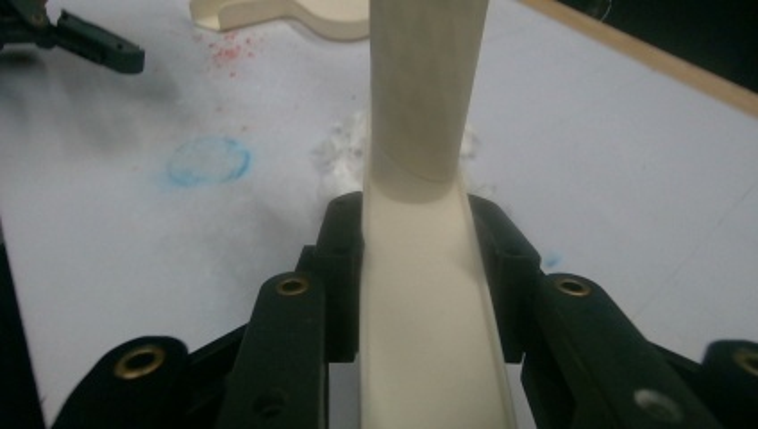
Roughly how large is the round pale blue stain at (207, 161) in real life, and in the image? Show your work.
Real size ≈ 4.8 cm
Edges: (169, 166), (251, 156)
Size in pixels = √((251 − 169)² + (166 − 156)²) = 83 px
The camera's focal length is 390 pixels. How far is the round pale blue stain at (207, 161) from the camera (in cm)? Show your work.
Distance from the camera = focal length × real size / size in pixels = 390 × 4.8 / 83 = 22.6 cm
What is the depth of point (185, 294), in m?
0.182
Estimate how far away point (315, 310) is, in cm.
6.7
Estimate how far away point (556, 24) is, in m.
0.408
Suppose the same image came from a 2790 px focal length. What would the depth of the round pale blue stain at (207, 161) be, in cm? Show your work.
Distance from the camera = focal length × real size / size in pixels = 2790 × 4.8 / 83 = 161.3 cm
